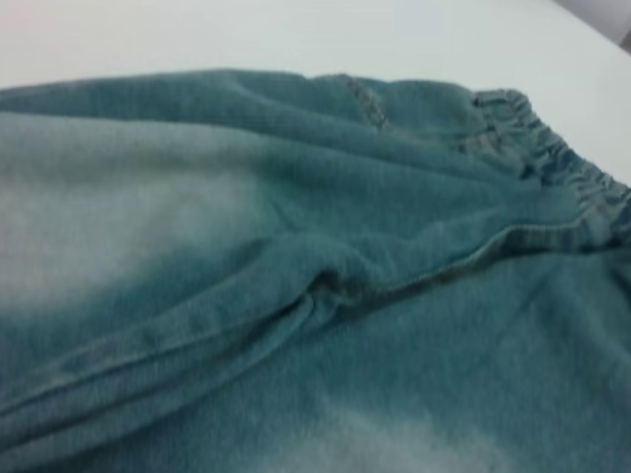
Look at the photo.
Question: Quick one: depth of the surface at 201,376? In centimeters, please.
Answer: It's roughly 29.6cm from the lens.

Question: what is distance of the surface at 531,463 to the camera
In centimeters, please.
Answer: Looks like 35.7cm.

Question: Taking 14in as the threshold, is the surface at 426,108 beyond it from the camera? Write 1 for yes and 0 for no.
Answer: 1

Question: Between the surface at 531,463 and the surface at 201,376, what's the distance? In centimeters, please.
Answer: About 14.1cm.

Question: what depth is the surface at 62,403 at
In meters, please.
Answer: The depth is 0.258m.

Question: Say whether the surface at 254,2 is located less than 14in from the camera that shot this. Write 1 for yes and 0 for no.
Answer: 0

